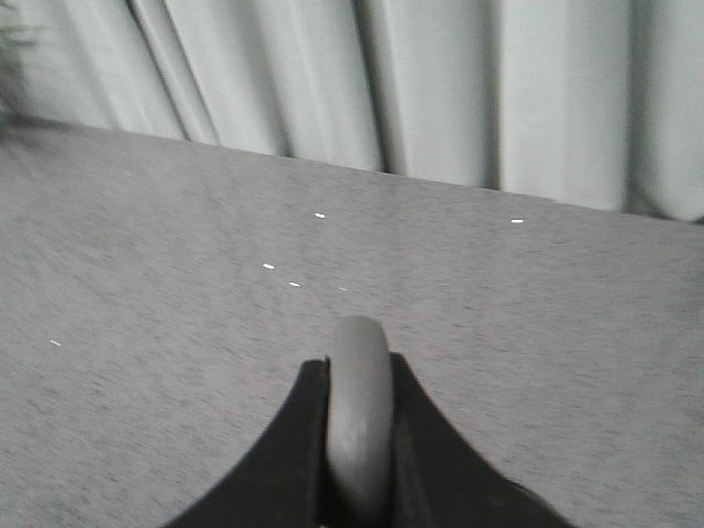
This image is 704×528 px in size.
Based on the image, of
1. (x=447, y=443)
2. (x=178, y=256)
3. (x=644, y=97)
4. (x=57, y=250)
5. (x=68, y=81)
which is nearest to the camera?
(x=447, y=443)

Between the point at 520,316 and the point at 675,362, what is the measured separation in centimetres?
12.0

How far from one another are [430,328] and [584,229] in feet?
0.650

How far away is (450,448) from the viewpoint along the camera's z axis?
3.06 inches

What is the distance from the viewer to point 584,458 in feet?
1.239

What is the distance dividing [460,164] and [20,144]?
0.791 meters

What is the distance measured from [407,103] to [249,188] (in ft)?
0.800

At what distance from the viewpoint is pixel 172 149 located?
0.842m

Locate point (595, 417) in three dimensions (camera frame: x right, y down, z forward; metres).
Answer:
(0.175, 0.121, 0.398)

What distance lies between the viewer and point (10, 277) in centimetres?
65.8

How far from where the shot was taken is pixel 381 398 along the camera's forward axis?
0.292 ft

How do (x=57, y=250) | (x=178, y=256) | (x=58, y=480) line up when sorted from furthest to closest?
(x=57, y=250) > (x=178, y=256) > (x=58, y=480)

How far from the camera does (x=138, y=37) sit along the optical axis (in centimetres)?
75.0

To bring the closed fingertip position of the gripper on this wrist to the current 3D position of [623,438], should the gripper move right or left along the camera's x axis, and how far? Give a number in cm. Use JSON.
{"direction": "right", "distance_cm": 18.7}

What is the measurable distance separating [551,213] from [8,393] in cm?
56.8

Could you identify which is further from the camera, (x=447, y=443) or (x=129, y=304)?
(x=129, y=304)

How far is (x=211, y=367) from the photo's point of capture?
19.44 inches

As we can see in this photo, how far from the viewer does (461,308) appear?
49.7 cm

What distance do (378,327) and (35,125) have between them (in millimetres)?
1116

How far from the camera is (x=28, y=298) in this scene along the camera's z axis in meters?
0.620

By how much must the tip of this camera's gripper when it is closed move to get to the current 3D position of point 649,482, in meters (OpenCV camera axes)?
(0.193, 0.120, 0.241)

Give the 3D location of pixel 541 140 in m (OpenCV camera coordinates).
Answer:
(0.190, -0.115, 0.556)

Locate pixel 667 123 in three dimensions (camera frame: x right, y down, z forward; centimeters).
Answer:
(30.2, -12.5, 52.9)

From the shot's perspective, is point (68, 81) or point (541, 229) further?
point (68, 81)

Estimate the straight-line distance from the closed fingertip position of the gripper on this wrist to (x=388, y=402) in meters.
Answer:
0.029

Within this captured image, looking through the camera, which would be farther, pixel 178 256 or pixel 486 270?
pixel 178 256

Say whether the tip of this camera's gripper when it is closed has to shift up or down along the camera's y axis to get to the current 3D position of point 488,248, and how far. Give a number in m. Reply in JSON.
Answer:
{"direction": "up", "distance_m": 0.036}
